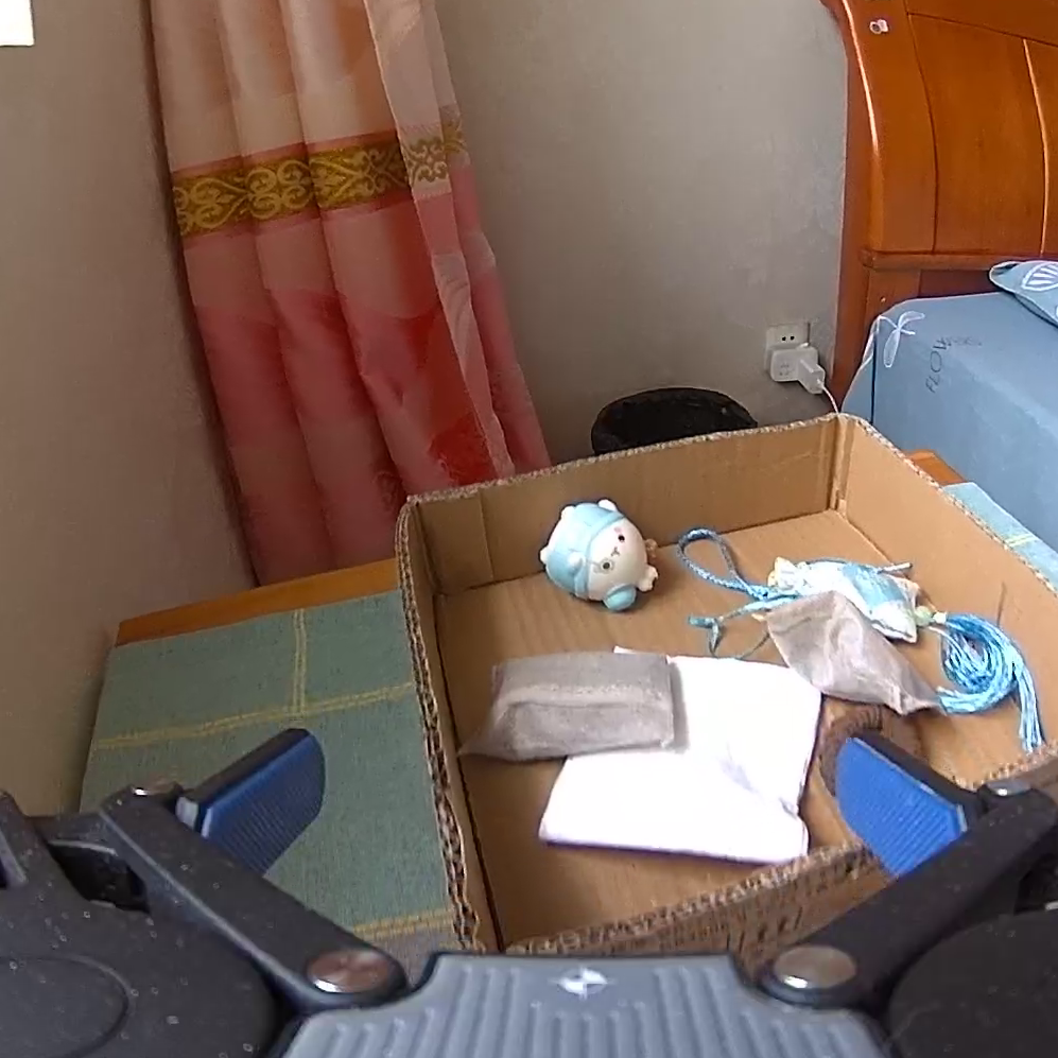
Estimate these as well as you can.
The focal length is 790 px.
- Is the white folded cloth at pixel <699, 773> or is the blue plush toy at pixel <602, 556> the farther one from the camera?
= blue plush toy
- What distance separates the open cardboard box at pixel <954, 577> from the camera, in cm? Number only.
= 34.8
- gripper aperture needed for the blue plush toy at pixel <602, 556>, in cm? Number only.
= 5.6
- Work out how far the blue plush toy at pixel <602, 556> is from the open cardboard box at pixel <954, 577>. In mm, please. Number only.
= 170
